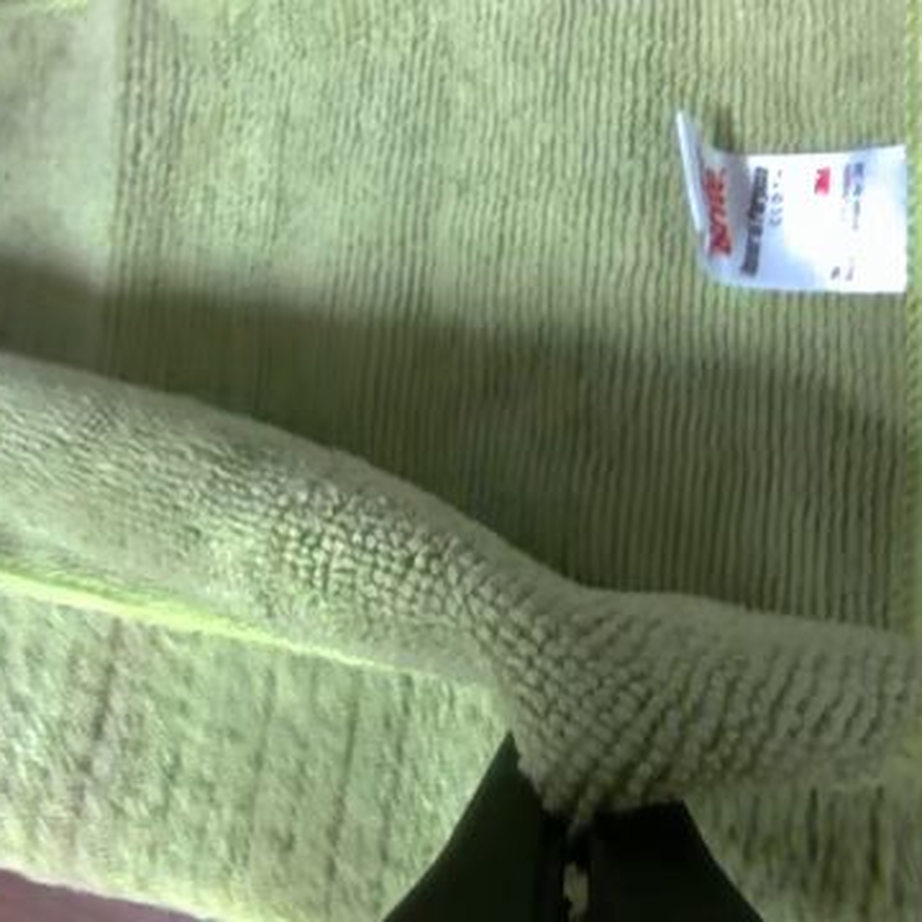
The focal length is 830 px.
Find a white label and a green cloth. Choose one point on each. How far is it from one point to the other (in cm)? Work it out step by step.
White label: pixel (797, 213), depth ≈ 12.8 cm
Green cloth: pixel (165, 641), depth ≈ 14.2 cm
Gap in the image plane ≈ 12.6 cm
Depth gap = 14.2 − 12.8 = 1.4 cm
Total distance = √(gap in the image plane² + depth gap²) = √(12.6² + 1.4²) = 12.7 cm
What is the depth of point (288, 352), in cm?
14.8
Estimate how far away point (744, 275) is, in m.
0.13
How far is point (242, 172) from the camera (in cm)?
15.4
